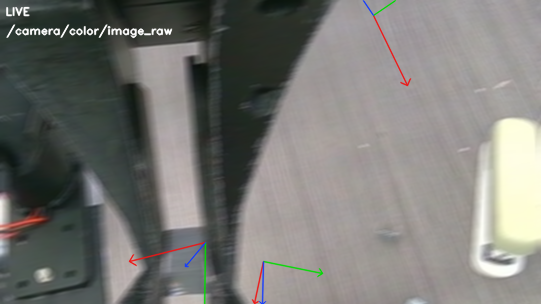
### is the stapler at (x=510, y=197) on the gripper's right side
Yes.

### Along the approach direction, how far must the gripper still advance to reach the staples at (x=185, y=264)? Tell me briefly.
About 7mm along the axis.

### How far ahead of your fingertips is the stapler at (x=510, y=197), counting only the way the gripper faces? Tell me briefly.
143mm.

